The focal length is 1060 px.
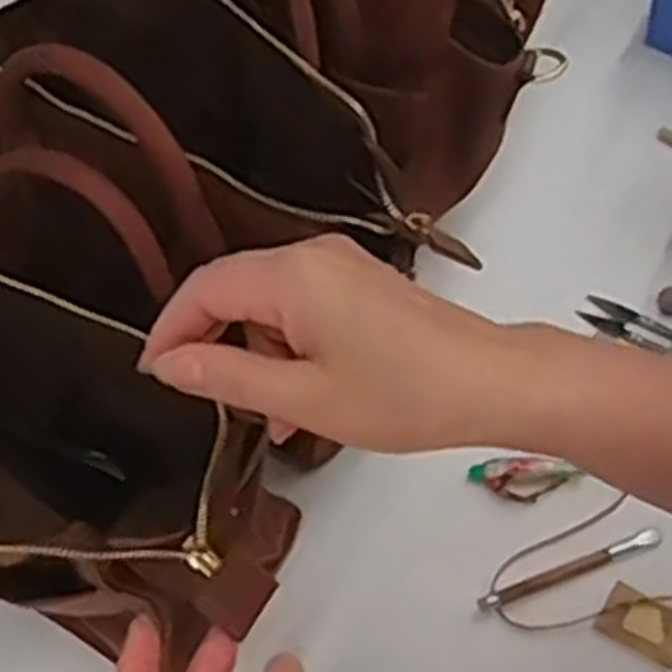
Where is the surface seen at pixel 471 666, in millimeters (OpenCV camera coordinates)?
(73, 179, 557)

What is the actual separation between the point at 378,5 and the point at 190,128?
12.0 cm

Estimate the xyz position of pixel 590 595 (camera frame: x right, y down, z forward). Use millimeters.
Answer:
(140, 143, 568)

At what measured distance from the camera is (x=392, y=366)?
349mm

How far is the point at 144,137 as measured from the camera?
1.543 feet

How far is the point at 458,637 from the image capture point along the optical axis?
1.850ft

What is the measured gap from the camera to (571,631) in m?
0.56

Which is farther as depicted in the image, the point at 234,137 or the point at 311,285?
the point at 234,137

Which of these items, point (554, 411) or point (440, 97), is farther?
point (440, 97)

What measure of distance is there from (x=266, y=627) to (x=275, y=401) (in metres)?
0.23

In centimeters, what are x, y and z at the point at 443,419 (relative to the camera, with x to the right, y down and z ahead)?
(3.6, 2.8, 35.2)

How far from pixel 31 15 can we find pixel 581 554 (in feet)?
1.41

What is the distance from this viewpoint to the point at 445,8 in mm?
573

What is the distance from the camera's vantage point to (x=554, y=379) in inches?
13.72

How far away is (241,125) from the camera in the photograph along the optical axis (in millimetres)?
564

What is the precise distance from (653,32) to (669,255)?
18.1 cm

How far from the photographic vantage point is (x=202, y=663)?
408 mm

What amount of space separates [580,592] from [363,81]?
31.0 cm

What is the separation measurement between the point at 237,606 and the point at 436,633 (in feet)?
0.58

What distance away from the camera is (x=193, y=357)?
0.38m
